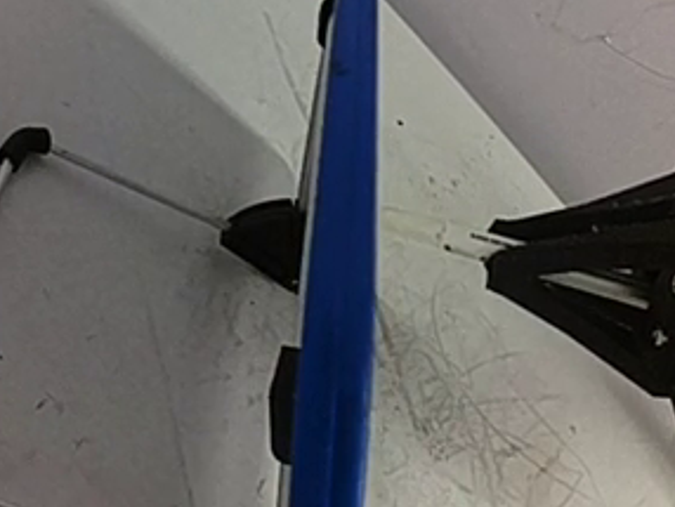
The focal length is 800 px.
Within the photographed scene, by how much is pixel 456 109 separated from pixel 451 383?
26.9 centimetres

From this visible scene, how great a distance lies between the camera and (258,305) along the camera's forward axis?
35.0cm

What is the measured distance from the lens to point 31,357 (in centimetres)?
26.0

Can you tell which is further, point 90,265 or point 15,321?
point 90,265

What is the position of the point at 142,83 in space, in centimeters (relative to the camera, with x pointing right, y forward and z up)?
(-9.5, 37.9, 8.2)

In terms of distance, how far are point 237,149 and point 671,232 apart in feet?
0.74

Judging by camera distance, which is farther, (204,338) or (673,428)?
(673,428)

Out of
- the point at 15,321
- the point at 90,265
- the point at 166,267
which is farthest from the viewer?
the point at 166,267

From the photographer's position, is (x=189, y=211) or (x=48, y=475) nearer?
(x=48, y=475)

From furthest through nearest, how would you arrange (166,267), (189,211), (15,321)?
1. (189,211)
2. (166,267)
3. (15,321)

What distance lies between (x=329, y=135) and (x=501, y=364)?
38.3 centimetres

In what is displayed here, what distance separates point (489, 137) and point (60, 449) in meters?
0.45

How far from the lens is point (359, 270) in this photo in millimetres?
75

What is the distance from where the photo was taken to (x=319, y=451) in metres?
0.07

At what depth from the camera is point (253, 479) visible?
0.966ft

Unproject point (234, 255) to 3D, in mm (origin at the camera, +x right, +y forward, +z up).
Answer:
(-46, 357, -1)

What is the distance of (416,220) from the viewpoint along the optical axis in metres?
0.48

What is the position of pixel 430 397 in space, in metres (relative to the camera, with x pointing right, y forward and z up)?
(0.046, 0.391, -0.071)

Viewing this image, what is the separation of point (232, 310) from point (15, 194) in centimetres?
10.2

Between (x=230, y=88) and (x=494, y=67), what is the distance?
0.30m

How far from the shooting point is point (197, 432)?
11.40 inches

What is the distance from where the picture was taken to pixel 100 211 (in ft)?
1.04

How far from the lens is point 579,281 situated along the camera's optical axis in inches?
10.78
